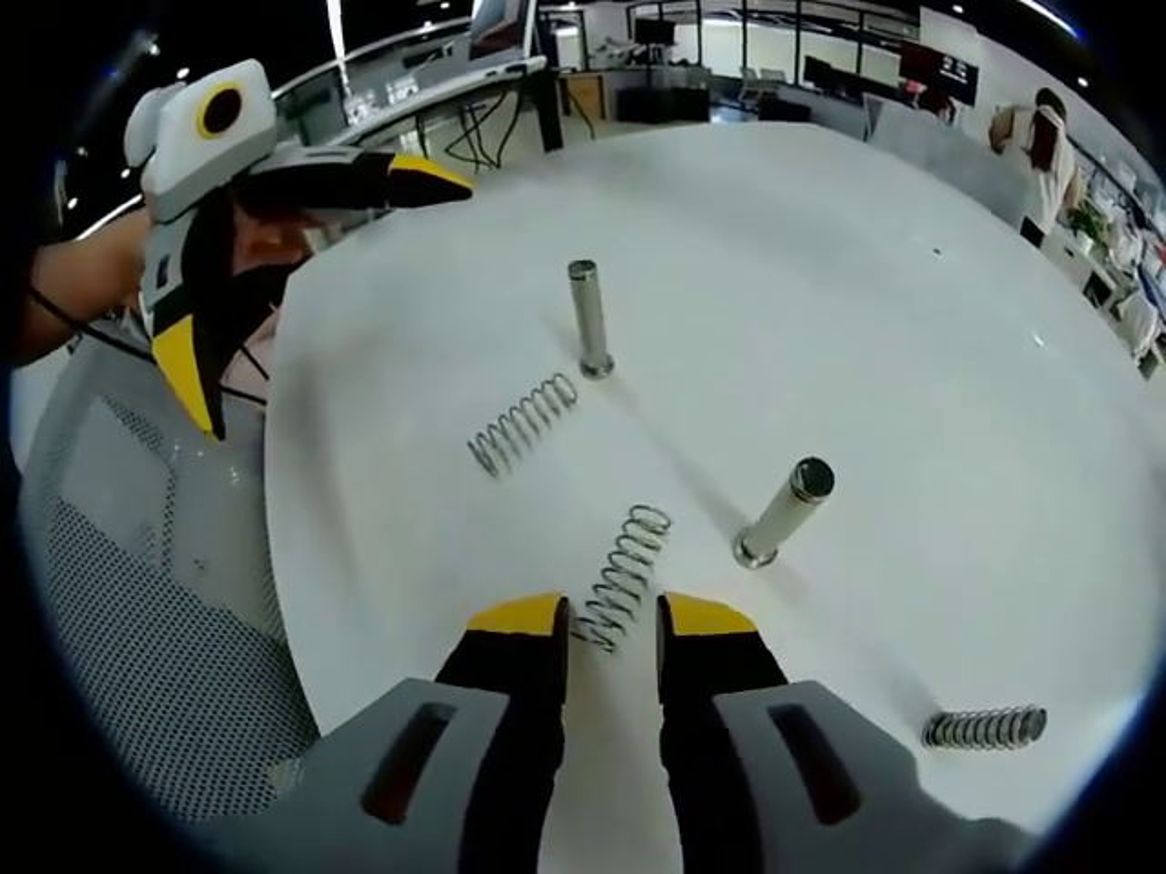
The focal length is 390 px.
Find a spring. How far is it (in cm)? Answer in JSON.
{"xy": [500, 445], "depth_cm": 16.4}
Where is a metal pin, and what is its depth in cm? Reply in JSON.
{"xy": [596, 363], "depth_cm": 17.9}
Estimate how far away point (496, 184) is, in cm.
38.6
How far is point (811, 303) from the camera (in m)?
0.203
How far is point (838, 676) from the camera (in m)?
0.094
